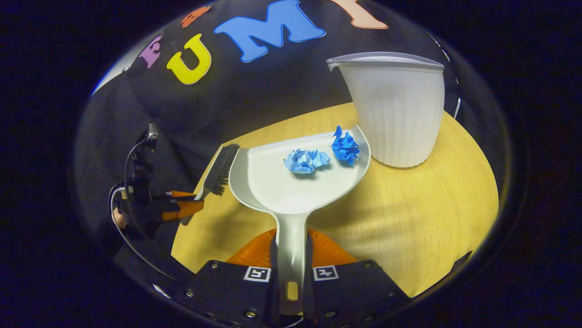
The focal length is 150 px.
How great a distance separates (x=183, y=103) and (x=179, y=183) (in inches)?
25.51

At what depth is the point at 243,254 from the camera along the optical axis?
0.086 m

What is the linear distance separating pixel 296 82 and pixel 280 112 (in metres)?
0.174

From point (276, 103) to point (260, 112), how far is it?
92 millimetres

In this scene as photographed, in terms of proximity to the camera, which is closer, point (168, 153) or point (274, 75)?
point (274, 75)

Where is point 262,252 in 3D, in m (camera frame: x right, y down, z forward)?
(-0.023, 0.073, 0.092)

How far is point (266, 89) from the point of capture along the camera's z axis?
0.519m

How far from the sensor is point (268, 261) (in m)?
0.081

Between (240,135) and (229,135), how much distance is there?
2.66 inches

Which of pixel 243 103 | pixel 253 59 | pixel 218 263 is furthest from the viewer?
pixel 243 103

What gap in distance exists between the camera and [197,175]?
0.844 metres

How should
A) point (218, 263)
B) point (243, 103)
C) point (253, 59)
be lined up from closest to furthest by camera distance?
point (218, 263), point (253, 59), point (243, 103)

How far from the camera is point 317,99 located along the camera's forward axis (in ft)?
1.762

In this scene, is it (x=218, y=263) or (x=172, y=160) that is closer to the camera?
(x=218, y=263)

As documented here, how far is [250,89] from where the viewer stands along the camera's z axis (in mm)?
520

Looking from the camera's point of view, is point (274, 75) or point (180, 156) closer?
point (274, 75)

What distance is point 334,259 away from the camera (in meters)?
0.080

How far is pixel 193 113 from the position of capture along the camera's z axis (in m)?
0.604

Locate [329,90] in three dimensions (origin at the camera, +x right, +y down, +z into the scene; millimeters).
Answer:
(150, -349, 496)

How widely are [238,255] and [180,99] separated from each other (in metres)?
0.875

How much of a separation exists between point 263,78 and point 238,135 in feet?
1.190

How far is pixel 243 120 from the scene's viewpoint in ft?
2.115

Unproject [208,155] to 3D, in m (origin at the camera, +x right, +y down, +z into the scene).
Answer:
(-0.525, -0.088, 0.800)
